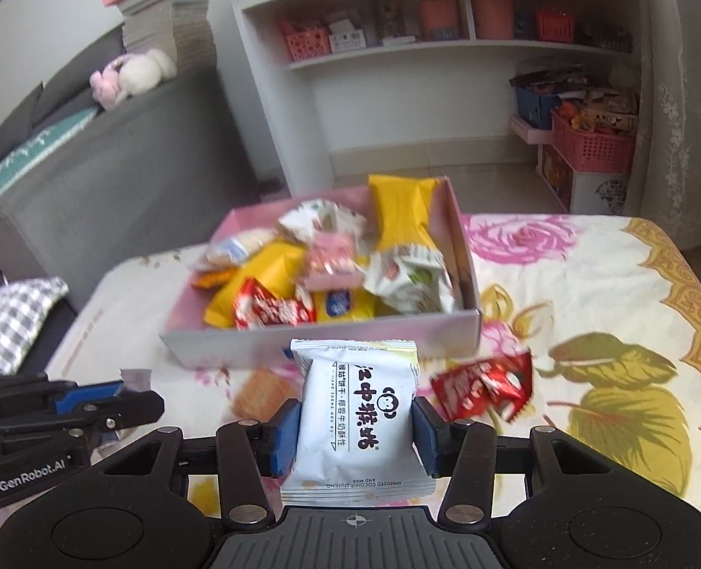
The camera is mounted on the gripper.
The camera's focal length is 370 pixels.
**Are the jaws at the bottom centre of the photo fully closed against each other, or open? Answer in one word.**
Open

**What's the spatial distance between the floral tablecloth @ (604, 282) and the white snack packet @ (359, 411)? Report lengths in inches. Just the number.**
11

**Between pixel (406, 17) and the red packet @ (480, 386), what's the distance? Report lengths in inches. Just the number.**
40

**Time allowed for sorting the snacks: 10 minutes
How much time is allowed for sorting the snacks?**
The time allowed for sorting the snacks is 10 minutes.

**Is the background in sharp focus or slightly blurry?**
Slightly blurry

**In three-dimensional space, how far apart are the grey sofa @ (109, 173) and the wafer pack @ (263, 394)? Report lengths in inches. Just the number.**
23

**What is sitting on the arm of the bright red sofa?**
The sofa is grey; a plush toy.

**At what distance from the camera does the white snack packet @ (359, 411) appear? Report lengths in inches. Just the number.**
5

